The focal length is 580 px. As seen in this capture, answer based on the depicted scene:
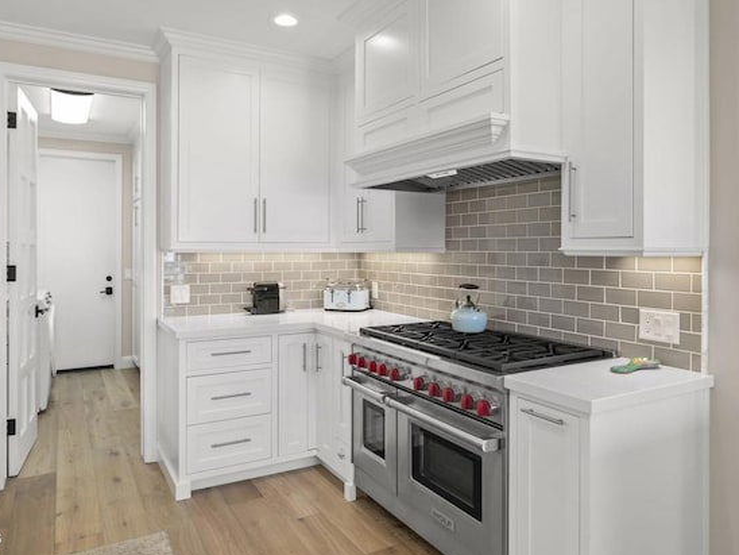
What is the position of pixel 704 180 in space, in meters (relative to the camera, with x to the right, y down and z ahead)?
(1.17, -0.34, 2.01)

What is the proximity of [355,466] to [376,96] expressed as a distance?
6.32ft

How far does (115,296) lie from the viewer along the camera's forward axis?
6485 mm

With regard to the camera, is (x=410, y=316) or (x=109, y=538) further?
(x=410, y=316)

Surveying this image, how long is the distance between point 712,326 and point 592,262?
21.4 inches

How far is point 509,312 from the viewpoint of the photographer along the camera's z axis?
2.89 meters

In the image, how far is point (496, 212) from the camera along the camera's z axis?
116 inches

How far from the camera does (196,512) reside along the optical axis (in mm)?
2993

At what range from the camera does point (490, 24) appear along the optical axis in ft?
7.19

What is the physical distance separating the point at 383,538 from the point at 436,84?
2.07 metres

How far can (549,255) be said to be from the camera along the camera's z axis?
104 inches

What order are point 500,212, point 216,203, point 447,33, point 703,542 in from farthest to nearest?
point 216,203
point 500,212
point 447,33
point 703,542

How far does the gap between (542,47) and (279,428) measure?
244 cm

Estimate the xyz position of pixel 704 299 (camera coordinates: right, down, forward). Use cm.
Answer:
(118, 8, 202)

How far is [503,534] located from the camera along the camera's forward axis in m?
2.05

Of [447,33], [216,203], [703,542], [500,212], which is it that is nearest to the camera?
[703,542]

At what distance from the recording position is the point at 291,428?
135 inches

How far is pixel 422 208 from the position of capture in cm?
330

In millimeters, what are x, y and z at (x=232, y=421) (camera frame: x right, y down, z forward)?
(-772, 814, 3264)

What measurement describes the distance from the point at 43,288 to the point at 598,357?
5.91 m

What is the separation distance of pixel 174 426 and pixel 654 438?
2.45 metres

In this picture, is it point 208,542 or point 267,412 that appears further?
point 267,412

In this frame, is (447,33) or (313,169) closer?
(447,33)
